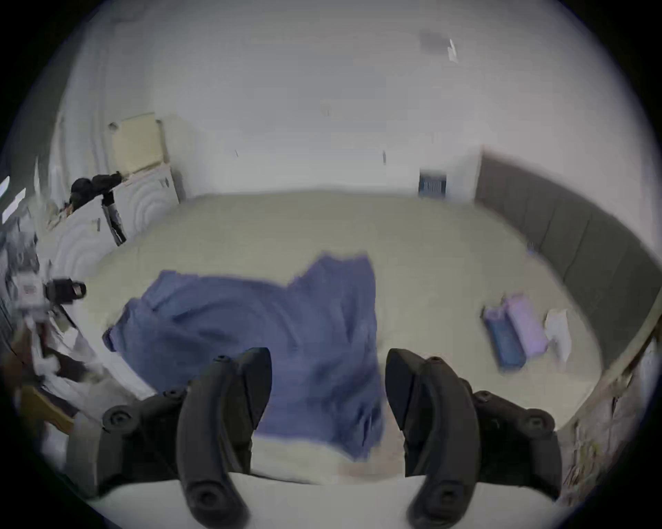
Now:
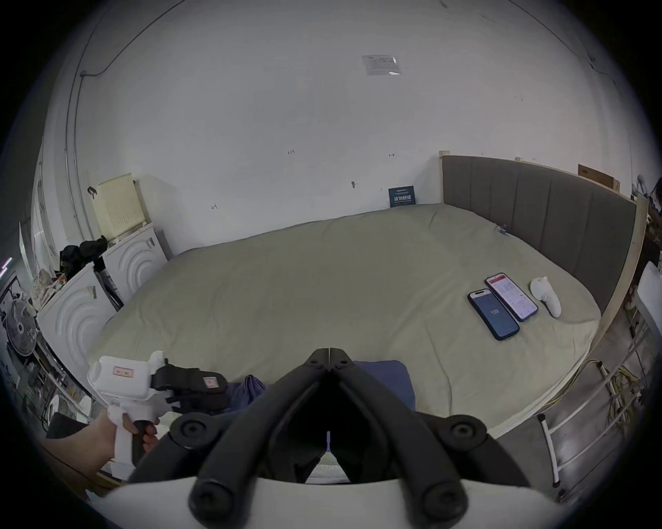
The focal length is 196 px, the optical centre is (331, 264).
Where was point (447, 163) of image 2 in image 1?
[487, 162]
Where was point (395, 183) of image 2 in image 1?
[428, 166]
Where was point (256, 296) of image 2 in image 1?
[255, 253]
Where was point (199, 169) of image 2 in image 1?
[226, 115]
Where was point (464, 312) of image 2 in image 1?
[475, 326]
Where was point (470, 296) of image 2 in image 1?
[484, 309]
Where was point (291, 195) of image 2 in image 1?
[317, 156]
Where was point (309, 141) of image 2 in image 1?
[347, 104]
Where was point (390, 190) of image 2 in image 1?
[421, 172]
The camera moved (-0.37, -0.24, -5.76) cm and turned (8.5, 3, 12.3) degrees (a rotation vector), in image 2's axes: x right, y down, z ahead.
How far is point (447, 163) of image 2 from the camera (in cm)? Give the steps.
Match in image 1: (487, 162)
Lens distortion: too large to triangulate
Depth by eye ≈ 92.8 cm
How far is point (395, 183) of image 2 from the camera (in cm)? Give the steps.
Match in image 1: (428, 166)
Lens distortion: too large to triangulate
Depth by eye ≈ 114.6 cm
